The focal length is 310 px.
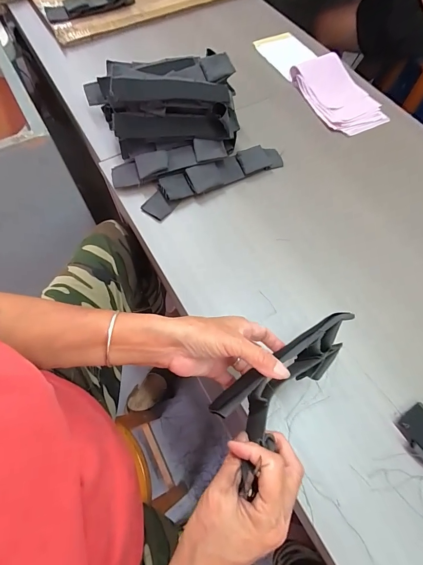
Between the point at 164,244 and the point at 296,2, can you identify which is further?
the point at 296,2

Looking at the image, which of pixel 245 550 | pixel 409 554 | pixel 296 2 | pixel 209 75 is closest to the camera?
pixel 245 550

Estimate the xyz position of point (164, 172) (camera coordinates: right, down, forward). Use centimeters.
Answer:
(-7.8, -18.4, 51.7)

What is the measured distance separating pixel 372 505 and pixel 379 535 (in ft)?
0.089

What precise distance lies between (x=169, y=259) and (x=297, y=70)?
1.626 feet

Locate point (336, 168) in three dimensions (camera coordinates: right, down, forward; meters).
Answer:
(0.213, -0.194, 0.524)

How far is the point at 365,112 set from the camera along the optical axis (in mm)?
614

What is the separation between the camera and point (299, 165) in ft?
1.796

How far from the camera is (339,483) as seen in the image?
0.349m

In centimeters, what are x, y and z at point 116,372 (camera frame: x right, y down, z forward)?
(-16.1, 15.2, 52.2)

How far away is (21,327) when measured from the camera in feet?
0.939

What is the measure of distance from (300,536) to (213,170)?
72.0 centimetres

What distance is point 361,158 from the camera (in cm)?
53.6

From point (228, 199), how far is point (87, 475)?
1.399 ft

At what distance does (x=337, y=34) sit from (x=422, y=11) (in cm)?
28.2

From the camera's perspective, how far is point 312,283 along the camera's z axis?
45.9 centimetres

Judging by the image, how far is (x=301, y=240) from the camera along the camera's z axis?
48.4cm

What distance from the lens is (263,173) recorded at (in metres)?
0.552

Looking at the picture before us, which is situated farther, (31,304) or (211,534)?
(31,304)

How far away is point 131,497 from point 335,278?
38.7 cm

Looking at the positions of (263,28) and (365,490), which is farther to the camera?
(263,28)

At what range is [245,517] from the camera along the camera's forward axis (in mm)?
231

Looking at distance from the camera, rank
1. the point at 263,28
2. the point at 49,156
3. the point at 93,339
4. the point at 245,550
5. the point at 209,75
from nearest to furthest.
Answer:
the point at 245,550
the point at 93,339
the point at 209,75
the point at 49,156
the point at 263,28
